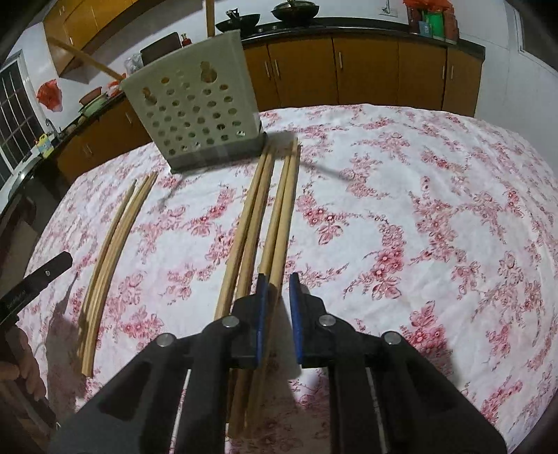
30 centimetres — is the pale perforated utensil holder seen at (199, 115) closer than that to the camera? Answer yes or no. -> Yes.
Roughly how far is the spot at (382, 121) from the pale perforated utensil holder seen at (199, 115) in the actual scene, in cm? Digits only. -> 24.1
Range to the spot at (372, 306), in cm? Digits only. -> 11.7
